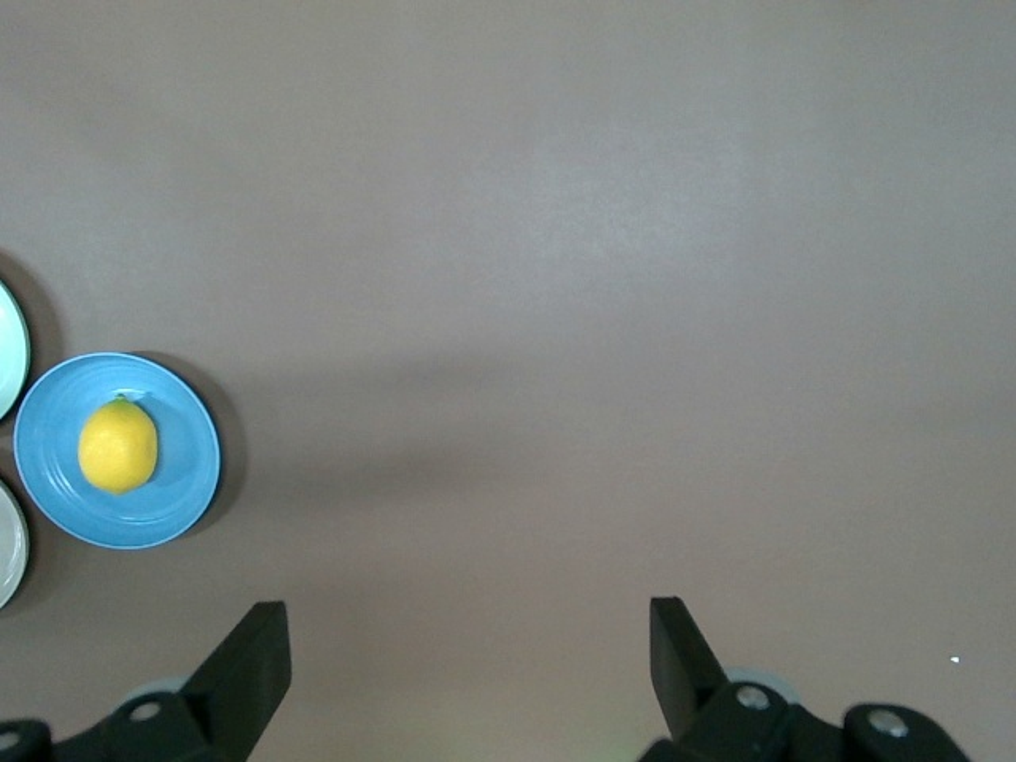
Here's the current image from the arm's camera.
Input: Suppose the length of the lemon minus the length of the blue plate at x=156, y=511 came out below zero. Must something have gone wrong?
Output: no
Input: Suppose the photo fades out column by column, beginning on the right. Is the lemon gone before the middle of the picture?
Output: no
